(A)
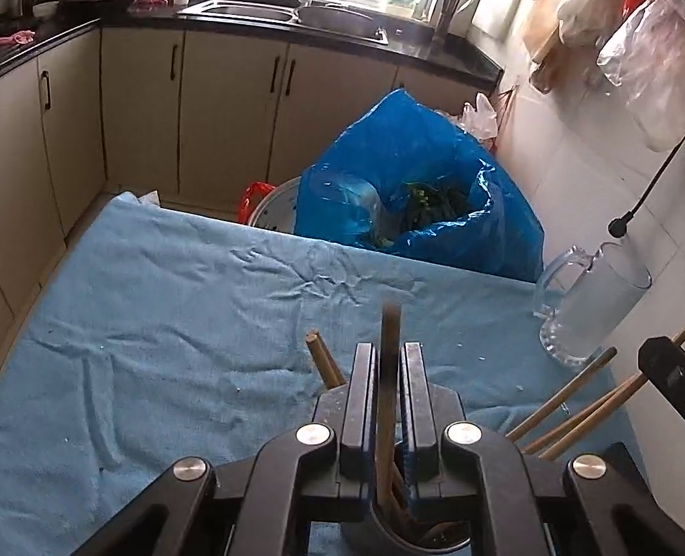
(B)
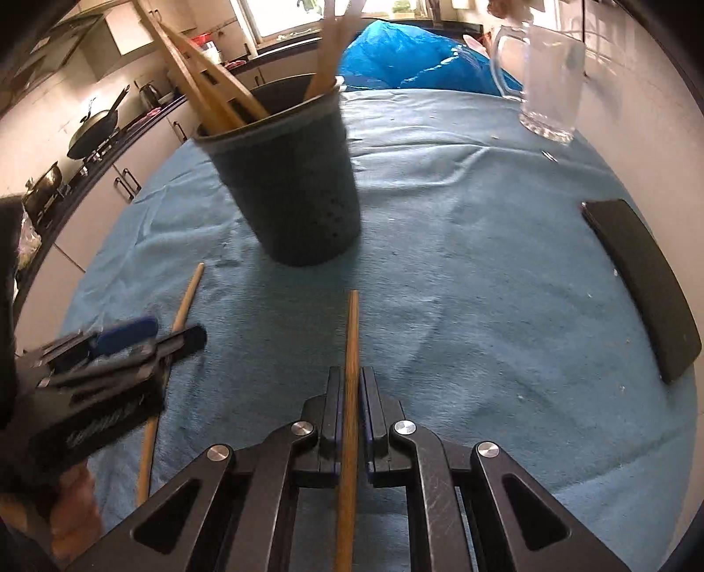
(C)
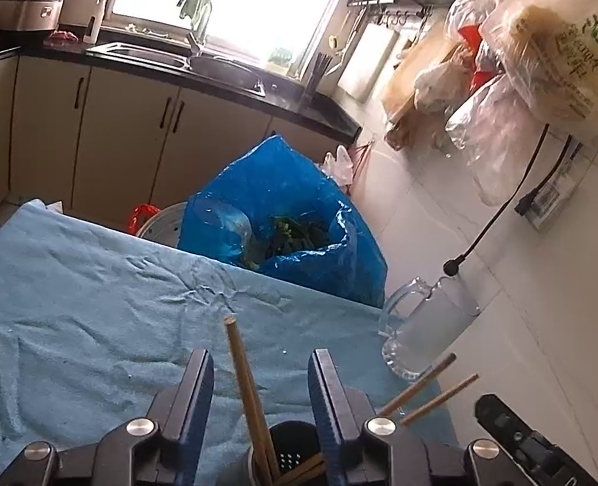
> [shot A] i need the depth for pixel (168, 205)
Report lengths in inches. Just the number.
60.9
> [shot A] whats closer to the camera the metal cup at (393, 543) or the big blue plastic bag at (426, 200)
metal cup
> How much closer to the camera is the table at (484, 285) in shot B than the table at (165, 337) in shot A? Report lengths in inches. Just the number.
8.9
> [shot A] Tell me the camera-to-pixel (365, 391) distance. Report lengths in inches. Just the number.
3.9
